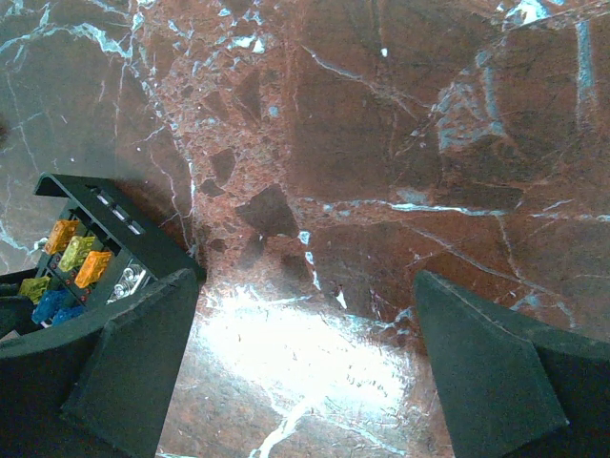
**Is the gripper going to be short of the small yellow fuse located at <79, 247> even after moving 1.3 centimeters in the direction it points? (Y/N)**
Y.

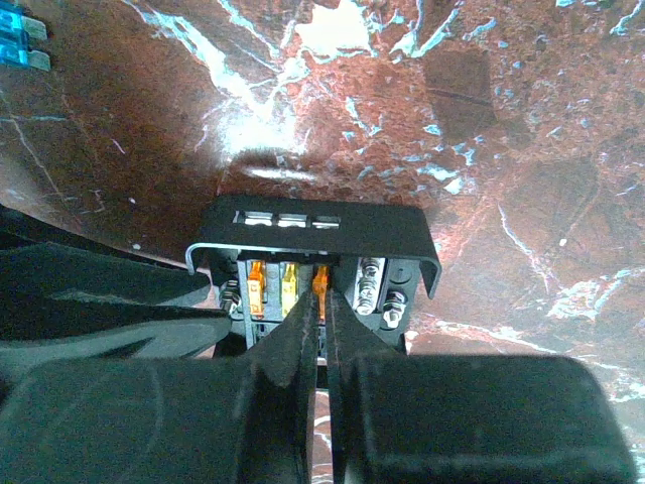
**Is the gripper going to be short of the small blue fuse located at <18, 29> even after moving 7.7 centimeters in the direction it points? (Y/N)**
N.

